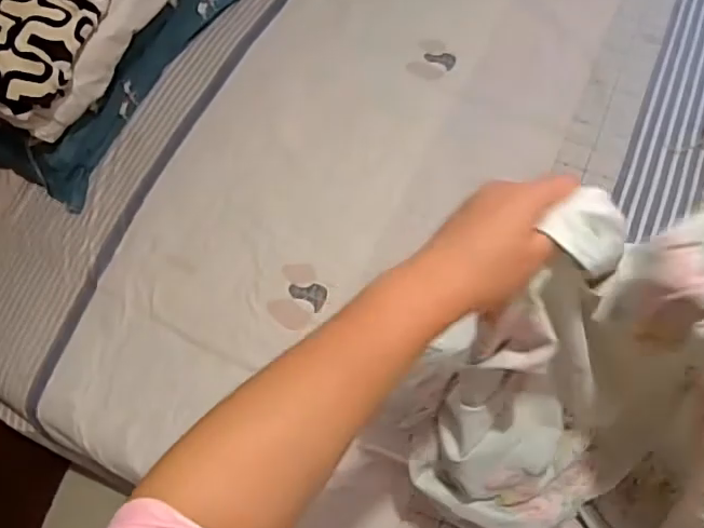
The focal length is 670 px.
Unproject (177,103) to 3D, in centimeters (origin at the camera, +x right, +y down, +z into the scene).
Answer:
(-40.3, -36.7, 144.8)

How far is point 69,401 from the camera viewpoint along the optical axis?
1194mm

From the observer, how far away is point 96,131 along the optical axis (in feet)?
4.50

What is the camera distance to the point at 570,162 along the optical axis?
1249mm

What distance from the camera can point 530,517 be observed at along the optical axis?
2.568 ft

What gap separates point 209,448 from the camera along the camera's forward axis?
394 mm

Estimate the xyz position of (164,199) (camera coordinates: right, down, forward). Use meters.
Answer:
(-0.400, -0.141, 1.374)

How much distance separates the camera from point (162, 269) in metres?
1.30

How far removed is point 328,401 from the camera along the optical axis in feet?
1.29

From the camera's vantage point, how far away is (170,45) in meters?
1.48

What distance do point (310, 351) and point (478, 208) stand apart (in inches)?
5.52

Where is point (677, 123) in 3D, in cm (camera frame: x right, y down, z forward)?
(66.8, -31.1, 125.1)

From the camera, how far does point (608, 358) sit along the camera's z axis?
2.672 ft
